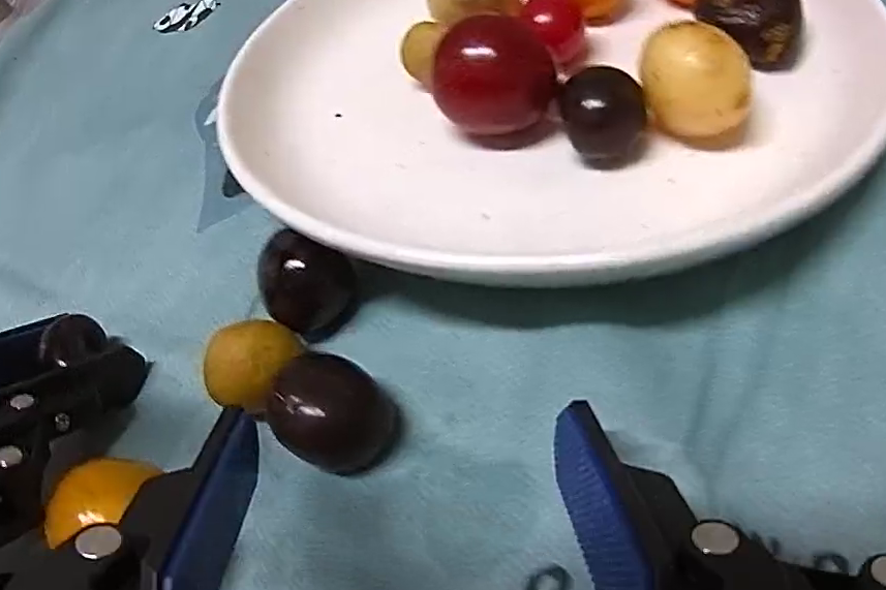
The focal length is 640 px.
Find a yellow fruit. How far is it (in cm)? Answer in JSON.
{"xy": [247, 360], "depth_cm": 16.1}
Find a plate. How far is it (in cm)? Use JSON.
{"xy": [314, 158], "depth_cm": 22.7}
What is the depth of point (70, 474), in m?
0.13
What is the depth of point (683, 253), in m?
0.13
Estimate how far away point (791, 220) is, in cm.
12.7
